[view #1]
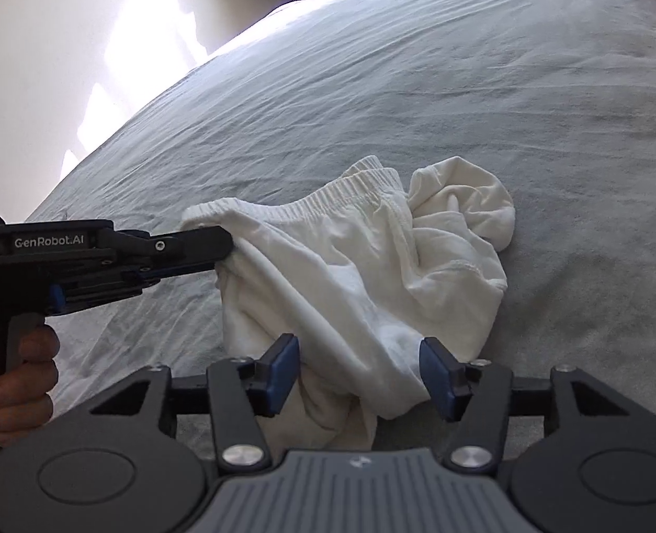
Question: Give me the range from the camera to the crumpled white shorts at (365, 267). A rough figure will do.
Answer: 178 millimeters

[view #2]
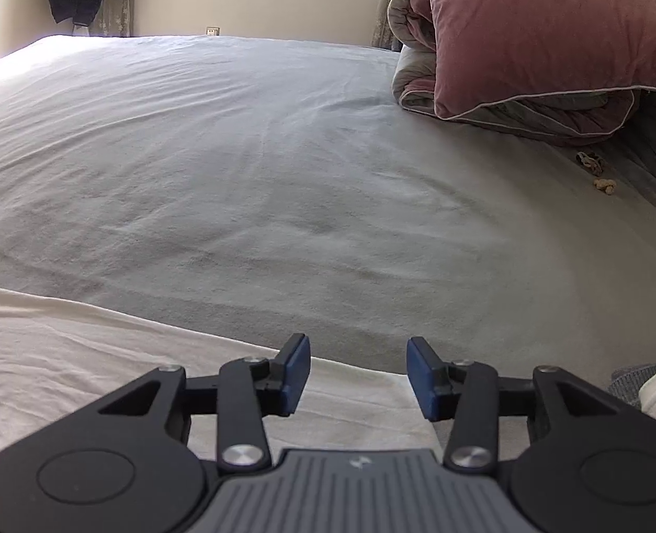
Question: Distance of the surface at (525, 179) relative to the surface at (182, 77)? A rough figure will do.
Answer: 677 millimeters

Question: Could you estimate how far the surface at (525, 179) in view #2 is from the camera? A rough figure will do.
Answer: 472 millimeters

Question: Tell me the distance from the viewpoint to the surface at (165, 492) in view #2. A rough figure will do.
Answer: 48 millimeters

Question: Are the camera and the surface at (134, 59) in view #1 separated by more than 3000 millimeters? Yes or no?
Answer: no

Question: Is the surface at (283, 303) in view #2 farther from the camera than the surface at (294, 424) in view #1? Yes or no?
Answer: yes

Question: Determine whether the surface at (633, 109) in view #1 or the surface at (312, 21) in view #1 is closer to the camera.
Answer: the surface at (633, 109) in view #1

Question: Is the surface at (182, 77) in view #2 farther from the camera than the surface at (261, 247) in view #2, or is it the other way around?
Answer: the surface at (182, 77) in view #2

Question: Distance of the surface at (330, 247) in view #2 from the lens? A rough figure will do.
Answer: 327 millimeters

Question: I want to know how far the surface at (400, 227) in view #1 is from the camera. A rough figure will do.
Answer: 185 millimeters

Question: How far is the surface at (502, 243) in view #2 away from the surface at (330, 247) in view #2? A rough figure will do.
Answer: 167 millimeters

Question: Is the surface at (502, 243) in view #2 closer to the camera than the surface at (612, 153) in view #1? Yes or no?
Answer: no

